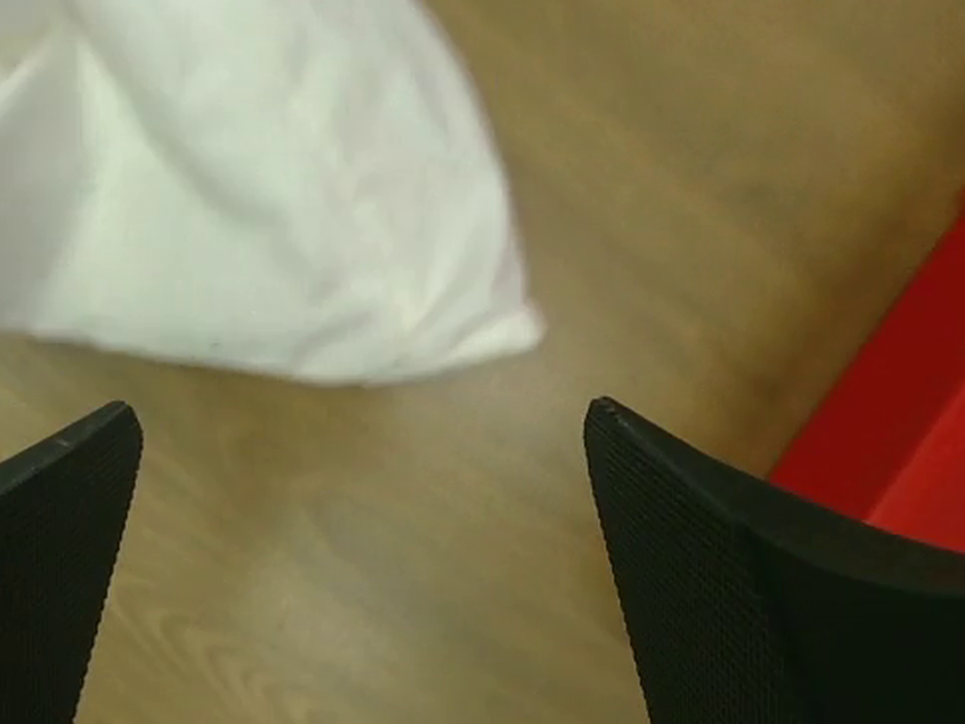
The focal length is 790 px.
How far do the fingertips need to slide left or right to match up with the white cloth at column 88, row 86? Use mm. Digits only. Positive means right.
-90
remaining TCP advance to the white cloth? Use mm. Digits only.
139
